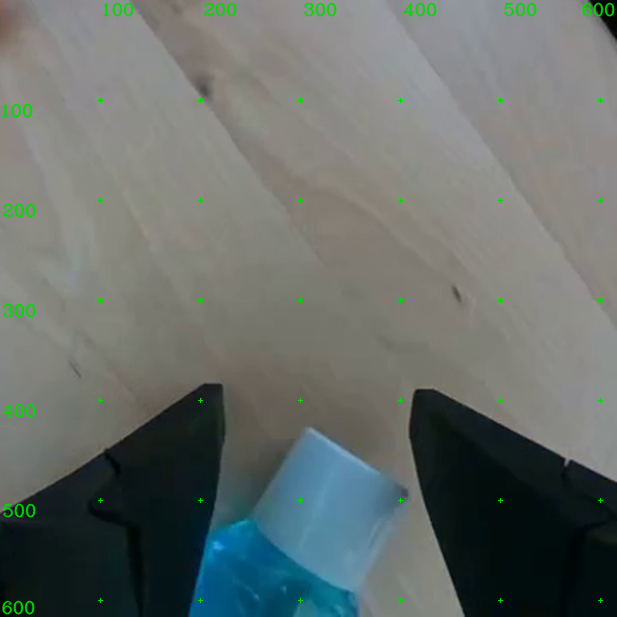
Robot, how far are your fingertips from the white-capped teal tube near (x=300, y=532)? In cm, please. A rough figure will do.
~2 cm
